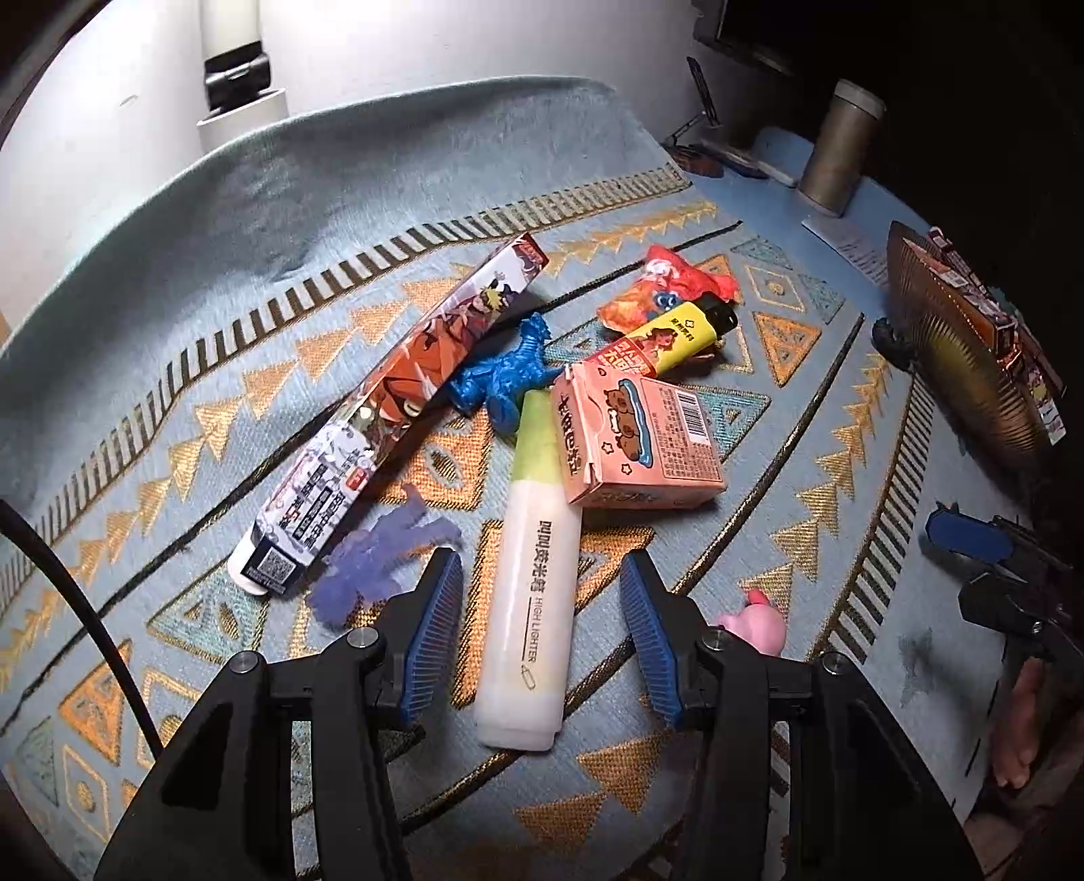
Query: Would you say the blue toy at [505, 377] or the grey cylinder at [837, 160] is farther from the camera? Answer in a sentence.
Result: Out of the blue toy at [505, 377] and the grey cylinder at [837, 160], the one further from the camera is the grey cylinder.
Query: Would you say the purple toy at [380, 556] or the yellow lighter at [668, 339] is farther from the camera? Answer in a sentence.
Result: Out of the purple toy at [380, 556] and the yellow lighter at [668, 339], the one further from the camera is the yellow lighter.
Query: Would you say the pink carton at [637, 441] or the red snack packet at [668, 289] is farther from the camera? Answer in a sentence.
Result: Out of the pink carton at [637, 441] and the red snack packet at [668, 289], the one further from the camera is the red snack packet.
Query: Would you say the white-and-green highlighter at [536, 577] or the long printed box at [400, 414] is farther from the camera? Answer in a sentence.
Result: Out of the white-and-green highlighter at [536, 577] and the long printed box at [400, 414], the one further from the camera is the long printed box.
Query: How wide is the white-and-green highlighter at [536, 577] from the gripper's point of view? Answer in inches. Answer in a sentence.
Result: The real width of the white-and-green highlighter at [536, 577] is roughly 0.9 in.
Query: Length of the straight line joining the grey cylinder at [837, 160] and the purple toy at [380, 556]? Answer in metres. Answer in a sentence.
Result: The distance separating the grey cylinder at [837, 160] and the purple toy at [380, 556] is roughly 0.592 m.
